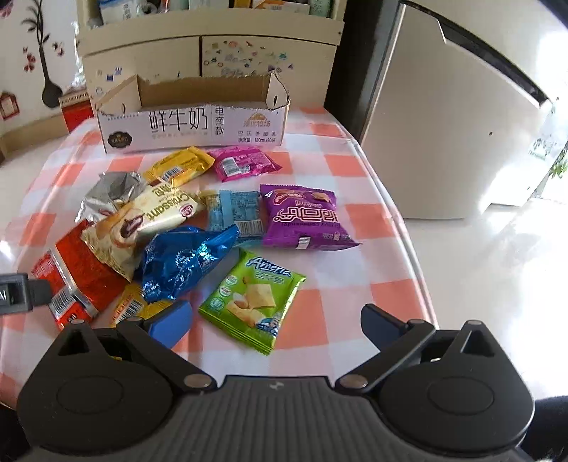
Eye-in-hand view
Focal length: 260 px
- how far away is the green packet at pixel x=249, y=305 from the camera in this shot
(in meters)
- 0.220 m
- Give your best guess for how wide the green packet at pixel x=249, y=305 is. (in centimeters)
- 6.2 cm
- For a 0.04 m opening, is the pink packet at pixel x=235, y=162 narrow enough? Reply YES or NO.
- NO
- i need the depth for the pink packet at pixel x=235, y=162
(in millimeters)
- 319 mm
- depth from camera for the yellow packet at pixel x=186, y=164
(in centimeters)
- 31.0 cm
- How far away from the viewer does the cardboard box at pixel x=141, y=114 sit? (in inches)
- 11.7 in
